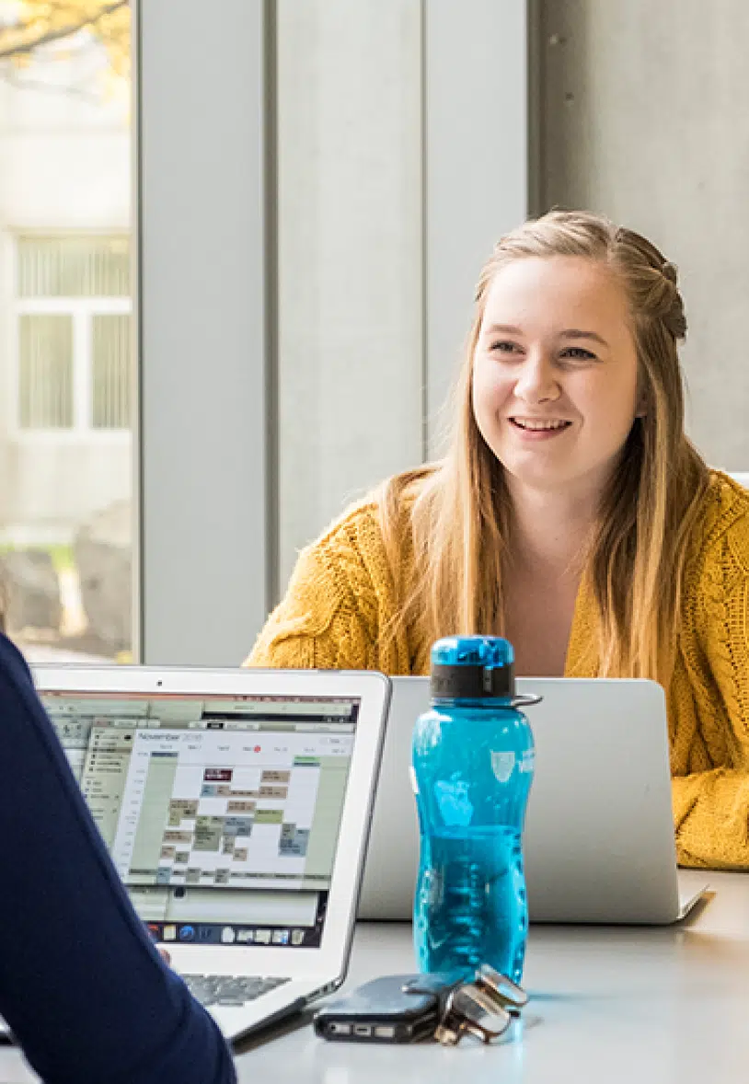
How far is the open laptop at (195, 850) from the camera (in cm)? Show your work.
Opposite edges: (230, 669), (230, 1044)
Real size ≈ 26.5 cm
Size in the image = 1044 − 669 = 375 px
Focal length ≈ 3420 px
Depth = focal length × real size ÷ size in the image = 3420 × 26.5 ÷ 375 = 241.7 cm
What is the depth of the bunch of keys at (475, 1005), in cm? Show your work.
Opposite edges: (441, 1003), (526, 1003)
Real size ≈ 5.7 cm
Size in the image = 526 − 441 = 85 px
Depth = focal length × real size ÷ size in the image = 3420 × 5.7 ÷ 85 = 229.3 cm
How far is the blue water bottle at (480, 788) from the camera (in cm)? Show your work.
Opposite edges: (473, 635), (473, 973)
Real size ≈ 23.8 cm
Size in the image = 973 − 635 = 338 px
Depth = focal length × real size ÷ size in the image = 3420 × 23.8 ÷ 338 = 240.8 cm
